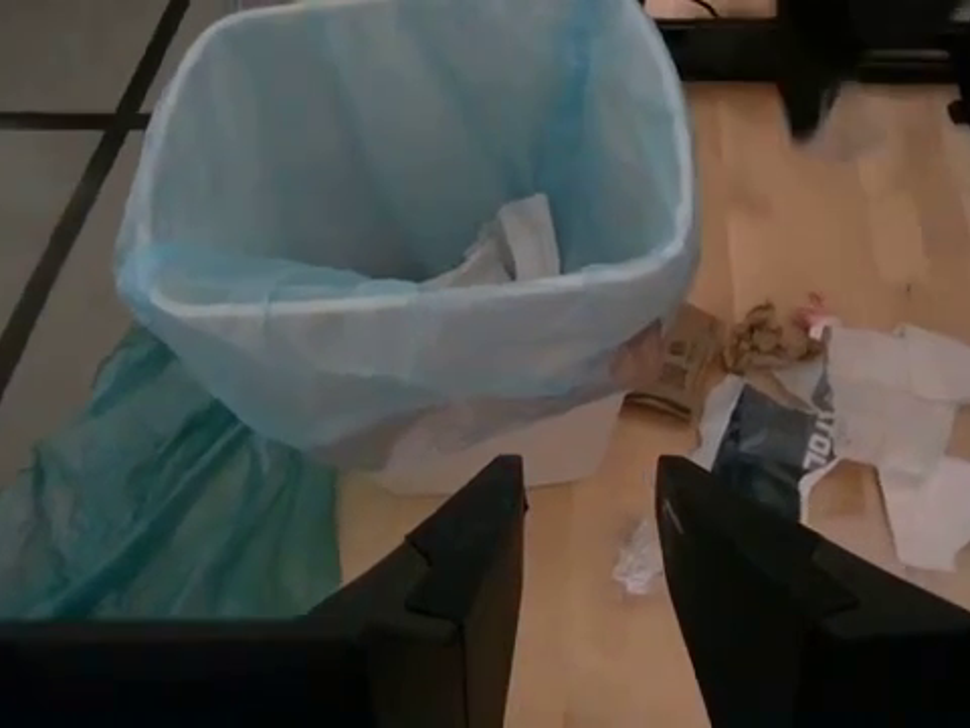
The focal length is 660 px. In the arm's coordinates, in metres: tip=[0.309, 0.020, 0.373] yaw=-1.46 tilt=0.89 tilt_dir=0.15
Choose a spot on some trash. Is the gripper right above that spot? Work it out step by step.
Trash: at (364, 120)
Where the gripper would land: (583, 689)
Error right in the image: about -0.115 m
Error up in the image: about 0.271 m
Image right, in the arm's axes = (cos(yaw), sin(yaw)) = (cos(-1.46), sin(-1.46)) = (0.111, -0.994)
Image up, in the arm's axes = (-sin(yaw), cos(yaw)) = (0.994, 0.111)
Move = error right * image right + error up * image up = -0.115 * (0.111, -0.994) + 0.271 * (0.994, 0.111) = (0.257, 0.144) m
Goal = tip + move = (0.309, 0.020) + (0.257, 0.144) = (0.566, 0.164) m
Length of the move = sqrt(0.257^2 + 0.144^2) = 0.295 m
Lined up (within 0.02 m)? 0.295 >= 0.02, so no
